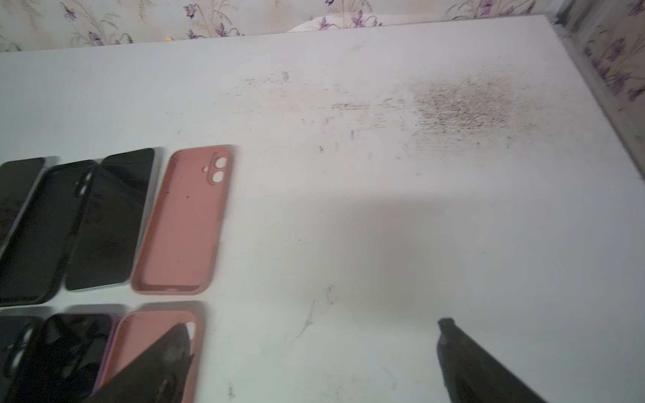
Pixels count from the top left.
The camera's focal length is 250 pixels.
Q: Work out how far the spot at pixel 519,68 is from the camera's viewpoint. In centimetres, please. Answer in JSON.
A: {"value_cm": 31.9}
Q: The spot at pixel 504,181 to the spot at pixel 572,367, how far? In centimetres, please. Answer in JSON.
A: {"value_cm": 14.2}
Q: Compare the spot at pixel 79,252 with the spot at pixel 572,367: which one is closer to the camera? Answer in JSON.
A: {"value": "spot at pixel 572,367"}
